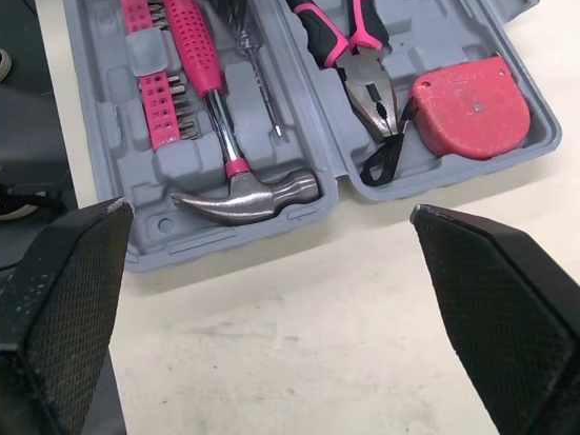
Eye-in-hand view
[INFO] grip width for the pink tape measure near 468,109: 6 centimetres.
